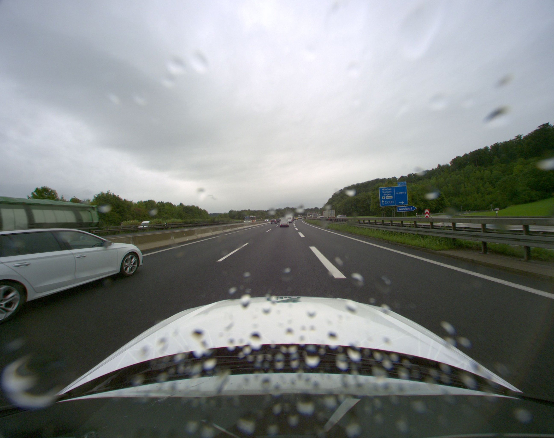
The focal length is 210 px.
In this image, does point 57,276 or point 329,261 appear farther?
point 329,261

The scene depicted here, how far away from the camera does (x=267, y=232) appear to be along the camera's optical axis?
23578 millimetres

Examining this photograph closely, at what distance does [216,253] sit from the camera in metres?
9.52

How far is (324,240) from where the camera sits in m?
14.4

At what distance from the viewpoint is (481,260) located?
6.70 meters

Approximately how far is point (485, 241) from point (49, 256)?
11.8 meters

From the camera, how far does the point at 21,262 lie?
343 cm

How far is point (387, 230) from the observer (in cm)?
1418

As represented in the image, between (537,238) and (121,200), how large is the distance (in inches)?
3205

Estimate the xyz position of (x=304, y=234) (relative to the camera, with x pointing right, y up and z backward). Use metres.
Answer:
(2.24, -1.59, -19.99)

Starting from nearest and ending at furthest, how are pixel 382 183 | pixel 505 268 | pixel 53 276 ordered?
pixel 53 276
pixel 505 268
pixel 382 183

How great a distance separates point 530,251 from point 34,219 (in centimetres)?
2465

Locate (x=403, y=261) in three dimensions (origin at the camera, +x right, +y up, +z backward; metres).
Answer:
(4.21, -1.48, -7.12)

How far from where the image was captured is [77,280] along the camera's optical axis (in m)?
4.35

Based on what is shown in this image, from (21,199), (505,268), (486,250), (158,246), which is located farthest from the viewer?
(21,199)

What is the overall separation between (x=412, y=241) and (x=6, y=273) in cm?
1344

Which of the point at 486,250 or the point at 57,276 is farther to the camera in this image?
the point at 486,250

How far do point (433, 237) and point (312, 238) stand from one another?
7679 millimetres

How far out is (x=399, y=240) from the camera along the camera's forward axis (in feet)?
38.4

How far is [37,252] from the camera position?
4.07 m

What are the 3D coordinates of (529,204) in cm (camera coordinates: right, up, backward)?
(8898, 471, -7433)

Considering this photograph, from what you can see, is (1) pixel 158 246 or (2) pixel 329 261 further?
(1) pixel 158 246

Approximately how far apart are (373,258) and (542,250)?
4.91 m
